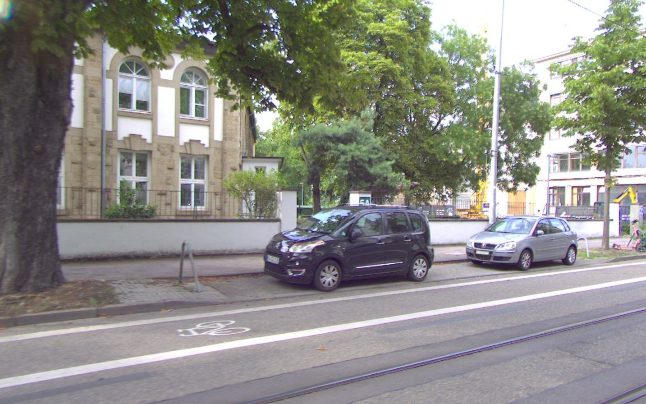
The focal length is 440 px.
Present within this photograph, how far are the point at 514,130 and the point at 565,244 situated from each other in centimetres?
1820

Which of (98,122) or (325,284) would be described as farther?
(98,122)

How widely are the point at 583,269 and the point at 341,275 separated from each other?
22.0 feet

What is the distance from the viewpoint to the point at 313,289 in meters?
8.50

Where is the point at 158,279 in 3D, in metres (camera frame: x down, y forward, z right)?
(1.44, 8.31, -3.17)

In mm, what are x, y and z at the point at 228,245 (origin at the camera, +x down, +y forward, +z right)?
(1217, 12753, -2775)

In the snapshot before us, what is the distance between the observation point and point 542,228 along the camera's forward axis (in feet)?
43.3

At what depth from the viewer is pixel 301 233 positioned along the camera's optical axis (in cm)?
879

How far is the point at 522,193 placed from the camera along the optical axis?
7435 cm

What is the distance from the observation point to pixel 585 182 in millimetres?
56773

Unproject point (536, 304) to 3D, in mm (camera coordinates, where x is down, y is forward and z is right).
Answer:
(1554, 7212, 3352)

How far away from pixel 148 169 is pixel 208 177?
2.47m

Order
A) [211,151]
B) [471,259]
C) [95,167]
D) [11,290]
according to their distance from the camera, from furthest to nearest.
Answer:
[211,151], [95,167], [471,259], [11,290]

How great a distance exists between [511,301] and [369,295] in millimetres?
2298

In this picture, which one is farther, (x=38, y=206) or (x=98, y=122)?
(x=98, y=122)

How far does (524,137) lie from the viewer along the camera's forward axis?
30.0m

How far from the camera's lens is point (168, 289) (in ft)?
24.6

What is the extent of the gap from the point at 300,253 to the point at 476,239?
6.54m

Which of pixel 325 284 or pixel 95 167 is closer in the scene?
pixel 325 284

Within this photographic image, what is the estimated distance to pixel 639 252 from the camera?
1678 cm

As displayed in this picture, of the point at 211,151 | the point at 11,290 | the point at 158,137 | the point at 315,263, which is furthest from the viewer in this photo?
the point at 211,151

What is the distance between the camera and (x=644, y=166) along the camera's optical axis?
51906 millimetres

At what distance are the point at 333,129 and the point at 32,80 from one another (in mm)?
16440
